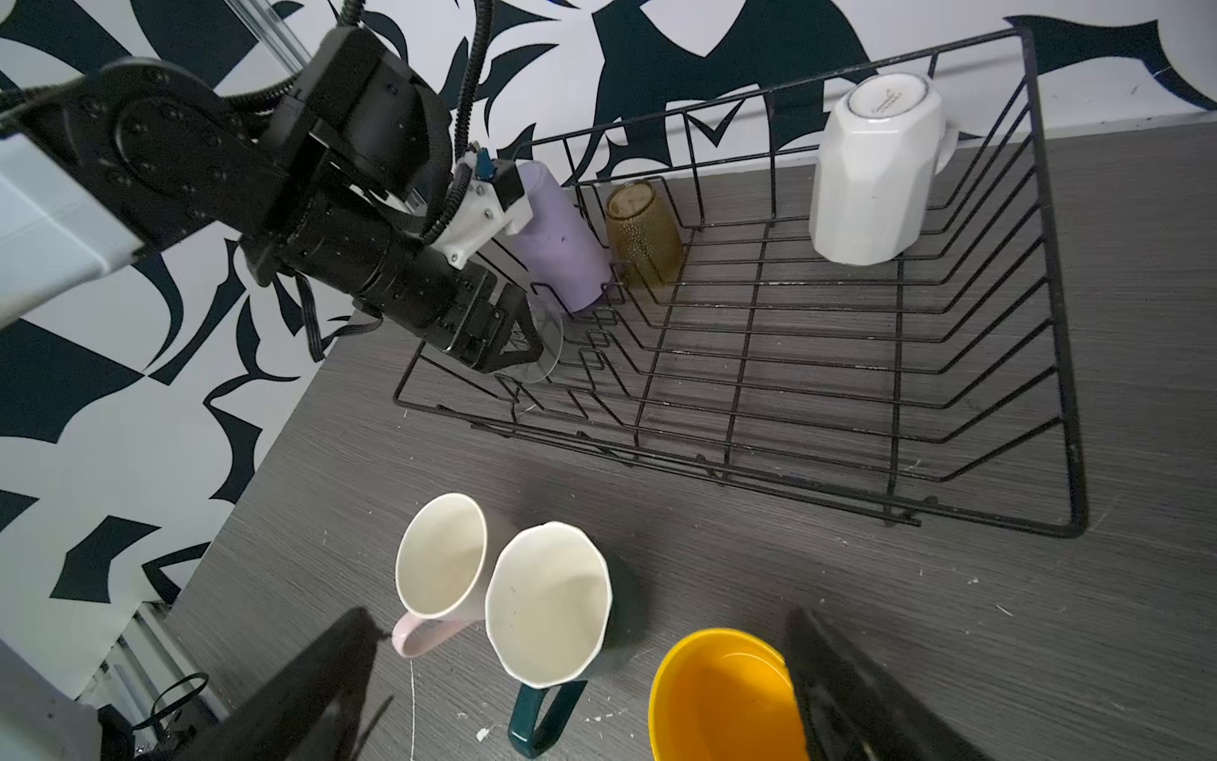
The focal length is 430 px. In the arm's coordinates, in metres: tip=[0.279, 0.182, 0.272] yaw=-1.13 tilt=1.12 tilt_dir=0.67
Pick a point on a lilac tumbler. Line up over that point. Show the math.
Lilac tumbler: pixel (556, 243)
Going straight down, the gripper lands at: (738, 671)
Offset right in the picture ≈ -0.089 m
Offset up in the picture ≈ 0.329 m
Picture right, in the arm's axes = (cos(yaw), sin(yaw)) = (cos(-1.13), sin(-1.13)) = (0.427, -0.904)
Picture up, in the arm's axes = (-sin(yaw), cos(yaw)) = (0.904, 0.427)
Move = offset right * picture right + offset up * picture up = -0.089 * (0.427, -0.904) + 0.329 * (0.904, 0.427) = (0.259, 0.221) m
Target = tip + move = (0.279, 0.182) + (0.259, 0.221) = (0.538, 0.403) m
Distance to move = sqrt(0.259^2 + 0.221^2) = 0.340 m
Lined up before the move (within 0.02 m)? 0.340 >= 0.02, so no
